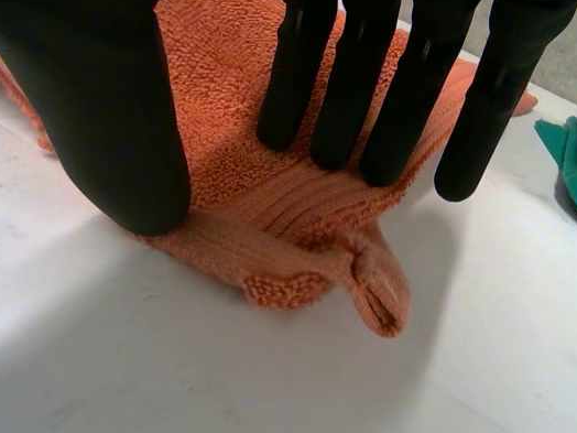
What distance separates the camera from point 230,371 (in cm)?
9.8

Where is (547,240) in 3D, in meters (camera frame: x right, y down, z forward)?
(0.112, 0.010, 0.182)

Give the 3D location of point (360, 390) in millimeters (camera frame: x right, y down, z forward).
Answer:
(17, 41, 102)

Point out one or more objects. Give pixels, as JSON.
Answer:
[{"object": "towel", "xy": [290, 245]}]

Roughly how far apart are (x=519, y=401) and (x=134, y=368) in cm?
9.6

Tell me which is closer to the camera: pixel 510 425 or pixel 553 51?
pixel 510 425

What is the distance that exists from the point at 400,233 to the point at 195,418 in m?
0.093

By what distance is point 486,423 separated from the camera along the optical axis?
104 mm

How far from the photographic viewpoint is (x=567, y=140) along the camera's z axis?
0.957 feet

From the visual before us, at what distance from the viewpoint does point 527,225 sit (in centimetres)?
18.9

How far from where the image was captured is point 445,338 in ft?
0.394

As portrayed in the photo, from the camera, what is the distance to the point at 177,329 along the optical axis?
10.2 centimetres

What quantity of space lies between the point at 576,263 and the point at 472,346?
3.45 inches

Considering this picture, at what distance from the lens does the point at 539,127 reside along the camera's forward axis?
0.318 m

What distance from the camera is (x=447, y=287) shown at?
13.7 centimetres

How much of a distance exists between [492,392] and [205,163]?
0.361ft
